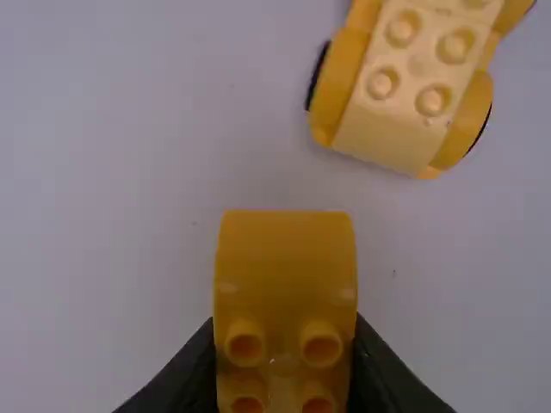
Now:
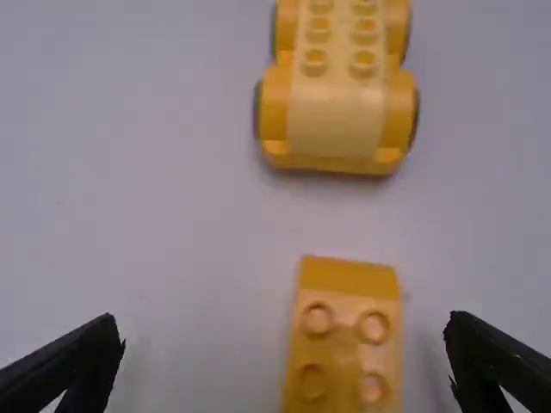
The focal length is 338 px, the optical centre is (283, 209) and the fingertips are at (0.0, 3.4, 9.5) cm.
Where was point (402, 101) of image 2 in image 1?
[468, 123]
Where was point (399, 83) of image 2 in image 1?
[474, 97]
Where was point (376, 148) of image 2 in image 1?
[424, 166]
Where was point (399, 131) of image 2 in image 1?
[453, 154]
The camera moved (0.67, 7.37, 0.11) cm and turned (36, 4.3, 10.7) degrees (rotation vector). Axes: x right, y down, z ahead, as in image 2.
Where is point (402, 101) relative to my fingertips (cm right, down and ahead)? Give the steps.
Same point in image 1: (468, 123)
Lens distortion: small
With the camera's turn undone = (468, 123) rotated by (-36, -4.3, -10.7) degrees = (439, 310)
Disparity in y = 310 - 101 = 209 px
Pixels from centre = 310 - 209 = 101 px
Depth = (focal length * move down - pixels from centre * move ahead) / disparity = (338 * 7.37 - 101 * 0.11) / 209 = (2491.06 - 11.11) / 209 = 2479.95 / 209 = 11.9 cm
Right of the camera = (x - centre x) * depth / focal length = (402 - 283) * 11.9 / 338 = 4.2 cm
Down from the camera = (y - centre y) * depth / focal length = (101 - 209) * 11.9 / 338 = -3.8 cm
From the fingertips = (right, down, depth) - fingertips = (4.2, -3.8, 11.9) - (0.0, 3.4, 9.5) = (4.2, -7.2, 2.4) cm
Between the fingers? no
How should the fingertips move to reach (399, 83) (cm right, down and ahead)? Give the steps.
Same point in image 1: (474, 97)
Lens distortion: small
With the camera's turn undone = (474, 97) rotated by (-36, -4.3, -10.7) degrees = (433, 286)
Disparity in y = 286 - 83 = 203 px
Pixels from centre = 286 - 209 = 77 px
Depth = (focal length * move down - pixels from centre * move ahead) / disparity = (338 * 7.37 - 77 * 0.11) / 203 = (2491.06 - 8.47) / 203 = 2482.59 / 203 = 12.2 cm
Right of the camera = (x - centre x) * depth / focal length = (399 - 283) * 12.2 / 338 = 4.2 cm
Down from the camera = (y - centre y) * depth / focal length = (83 - 209) * 12.2 / 338 = -4.5 cm
From the fingertips = (right, down, depth) - fingertips = (4.2, -4.5, 12.2) - (0.0, 3.4, 9.5) = (4.2, -7.9, 2.7) cm
Between the fingers? no
